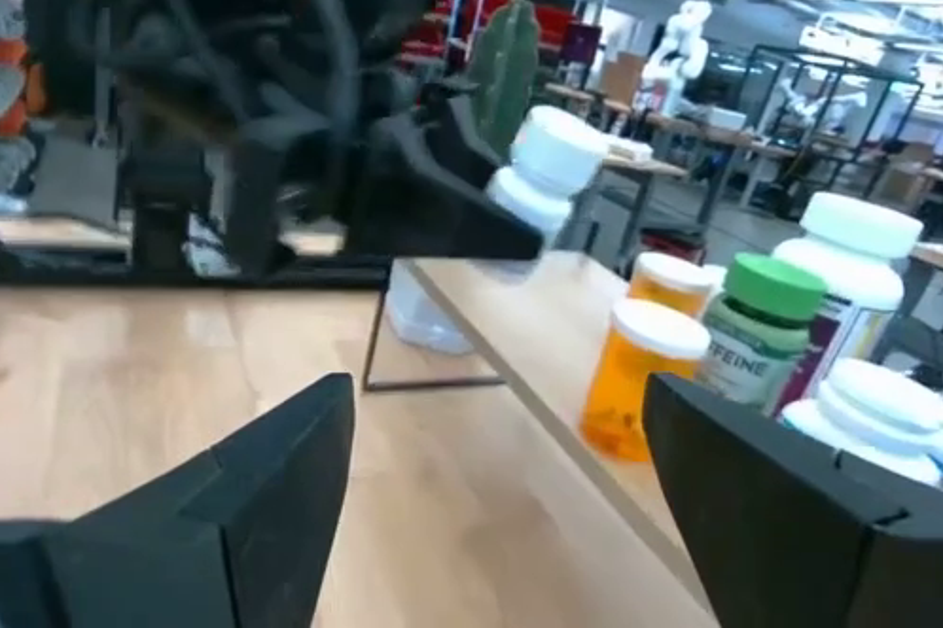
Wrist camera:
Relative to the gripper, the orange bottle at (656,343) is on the right.
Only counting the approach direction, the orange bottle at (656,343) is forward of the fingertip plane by 14 cm.
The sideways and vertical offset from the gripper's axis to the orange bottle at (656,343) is 8 cm to the right and 6 cm down.
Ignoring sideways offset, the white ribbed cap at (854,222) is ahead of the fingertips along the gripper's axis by 20 cm.
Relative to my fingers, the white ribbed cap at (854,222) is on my right.
